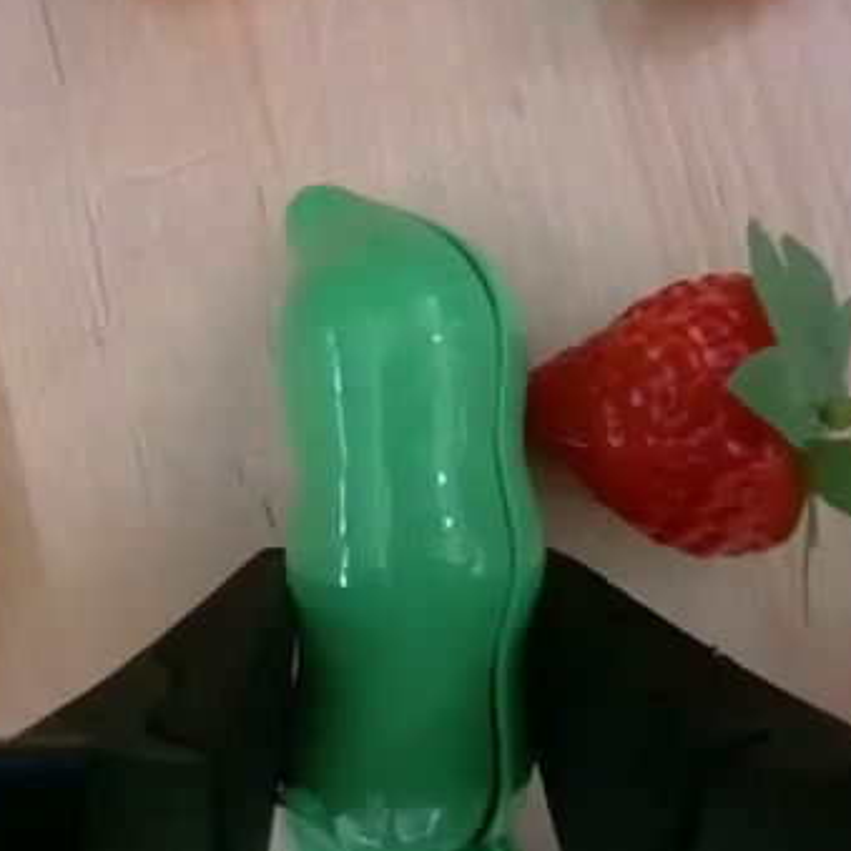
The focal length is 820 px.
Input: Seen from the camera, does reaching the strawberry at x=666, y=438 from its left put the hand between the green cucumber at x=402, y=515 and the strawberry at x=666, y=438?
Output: yes
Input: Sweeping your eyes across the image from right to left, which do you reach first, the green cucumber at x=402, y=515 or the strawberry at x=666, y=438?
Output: the strawberry
